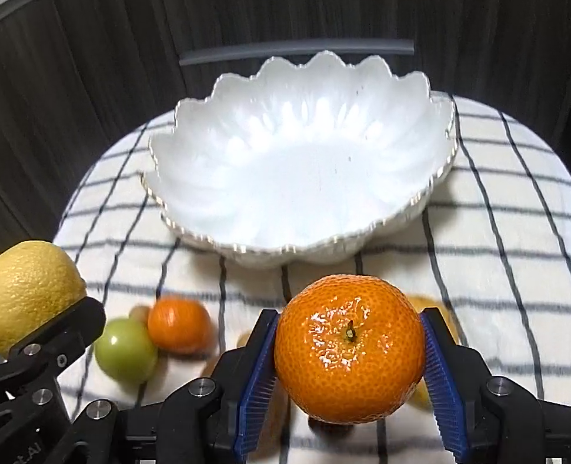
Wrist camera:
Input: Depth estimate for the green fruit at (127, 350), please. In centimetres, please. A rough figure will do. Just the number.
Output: 22
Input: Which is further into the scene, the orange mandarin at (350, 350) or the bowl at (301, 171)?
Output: bowl
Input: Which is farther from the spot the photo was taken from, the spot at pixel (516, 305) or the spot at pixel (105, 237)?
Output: spot at pixel (105, 237)
